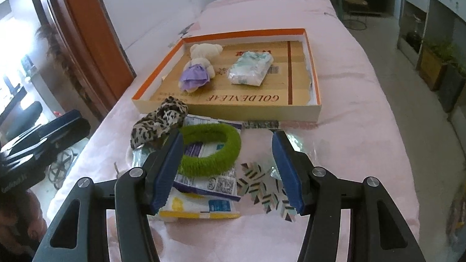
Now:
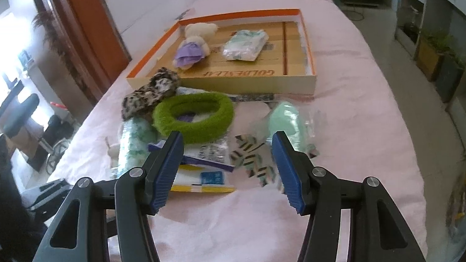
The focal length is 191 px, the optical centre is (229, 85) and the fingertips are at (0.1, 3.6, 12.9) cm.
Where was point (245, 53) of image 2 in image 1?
[250, 78]
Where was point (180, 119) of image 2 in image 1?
[188, 150]
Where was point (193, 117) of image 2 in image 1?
[201, 147]
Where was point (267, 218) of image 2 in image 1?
[271, 241]
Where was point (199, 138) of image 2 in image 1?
[208, 172]
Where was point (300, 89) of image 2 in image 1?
[305, 117]
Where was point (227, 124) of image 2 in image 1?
[235, 157]
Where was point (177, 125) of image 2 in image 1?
[186, 159]
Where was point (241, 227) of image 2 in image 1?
[247, 249]
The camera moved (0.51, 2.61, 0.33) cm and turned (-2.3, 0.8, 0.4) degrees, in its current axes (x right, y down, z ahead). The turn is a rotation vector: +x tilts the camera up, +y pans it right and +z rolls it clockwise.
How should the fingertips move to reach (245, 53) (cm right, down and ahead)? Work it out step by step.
Same point in image 1: (250, 78)
Lens distortion: small
Without the rotation = (250, 78) rotated by (2.3, -0.8, -0.4) degrees = (247, 70)
Parallax in y = 70 − 53 = 17 px
Pixels from centre = 70 − 85 = -15 px
Depth = (focal length × move down − pixels from centre × move ahead) ÷ parallax = (191 × 2.61 − (-15) × 0.33) ÷ 17 = (498.51 − (-4.95)) ÷ 17 = 503.46 ÷ 17 = 29.6 cm
Right of the camera = (x − centre x) × depth ÷ focal length = (245 − 229) × 29.6 ÷ 191 = 2.5 cm
Down from the camera = (y − centre y) × depth ÷ focal length = (53 − 85) × 29.6 ÷ 191 = -5.0 cm
Offset = (right, down, depth) − fingertips = (2.5, -5.0, 29.6) − (0.1, 3.6, 12.9) = (2.4, -8.6, 16.7) cm
Is that point where the fingertips would close? no
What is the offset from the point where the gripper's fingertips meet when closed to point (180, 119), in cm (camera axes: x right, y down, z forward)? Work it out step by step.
Same point in image 1: (188, 150)
Lens distortion: too large to triangulate
Depth by eye ≈ 18.9 cm
Right of the camera ≈ -5.0 cm
Down from the camera ≈ 3.5 cm
Offset = (right, down, depth) − fingertips = (-5.0, 3.5, 18.9) − (0.1, 3.6, 12.9) = (-5.1, -0.1, 6.0) cm
Is that point where the fingertips would close? no
